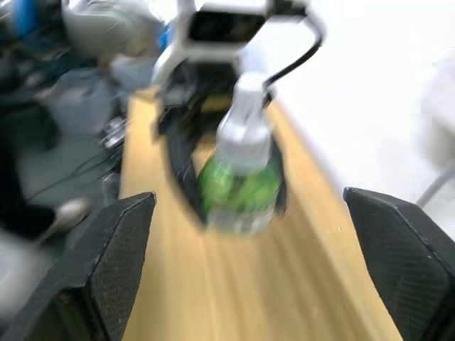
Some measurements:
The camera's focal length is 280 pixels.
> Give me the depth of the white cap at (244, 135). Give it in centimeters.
12.4 centimeters
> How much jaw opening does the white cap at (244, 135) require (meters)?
0.022 meters
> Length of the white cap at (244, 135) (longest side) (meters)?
0.046 meters
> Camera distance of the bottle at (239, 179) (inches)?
5.4 inches
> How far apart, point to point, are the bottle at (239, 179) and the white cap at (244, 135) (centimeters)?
2.5 centimeters
